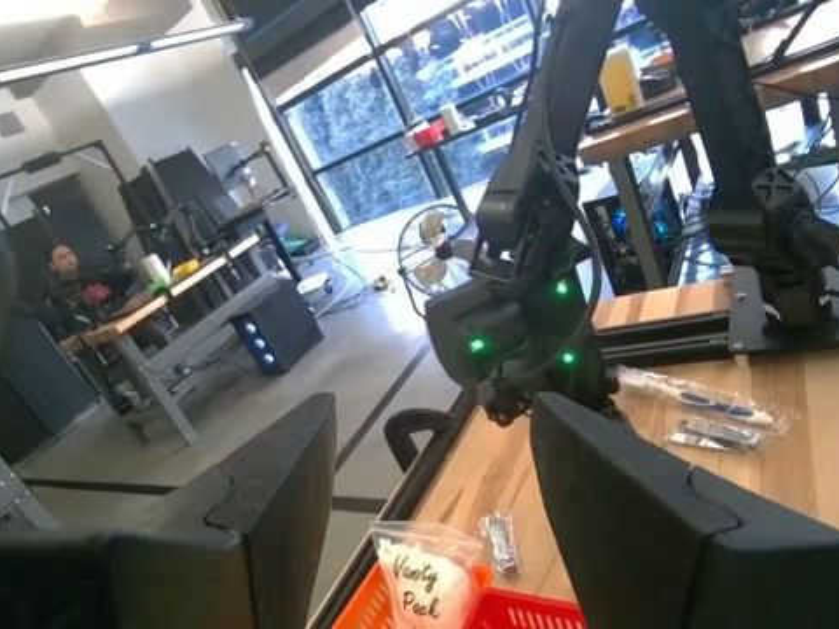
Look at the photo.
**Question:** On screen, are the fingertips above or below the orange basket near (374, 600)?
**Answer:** above

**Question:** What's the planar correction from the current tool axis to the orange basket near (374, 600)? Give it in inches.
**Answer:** 1.0 left, 13.1 down

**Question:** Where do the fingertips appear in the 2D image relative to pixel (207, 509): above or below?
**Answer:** above

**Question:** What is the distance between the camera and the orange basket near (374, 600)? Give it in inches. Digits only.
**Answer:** 18.8

